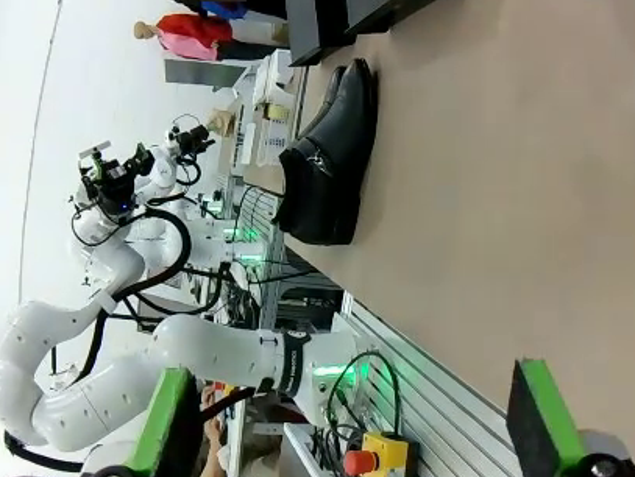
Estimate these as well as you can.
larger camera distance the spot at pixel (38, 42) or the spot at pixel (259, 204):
the spot at pixel (38, 42)
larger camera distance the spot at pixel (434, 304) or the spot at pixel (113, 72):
the spot at pixel (113, 72)
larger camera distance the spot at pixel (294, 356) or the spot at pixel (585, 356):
the spot at pixel (294, 356)
